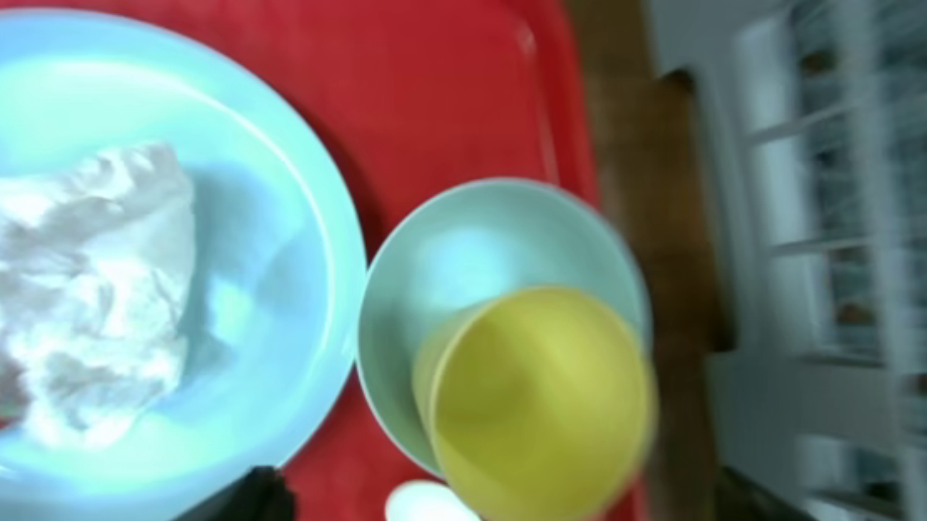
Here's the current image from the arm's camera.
The gripper should point straight at the pale blue plate located at x=84, y=81. How far must it move in each in-plane direction in centimeters?
Answer:
15.5 cm left and 5.8 cm up.
how far is the pale blue plate located at x=84, y=81 in front of gripper along the direction its pointing
Use centimeters.
Answer:
14.6 cm.
Could you estimate how far the pale blue bowl located at x=505, y=235 is from the fingertips of the gripper in centimeters?
Answer:
16.2 cm.
Report the distance the small yellow cup lies ahead of the fingertips along the gripper's heading. Use centimeters.
Answer:
10.0 cm.
Is the small yellow cup leftward or rightward of the gripper?
Answer:
Right.
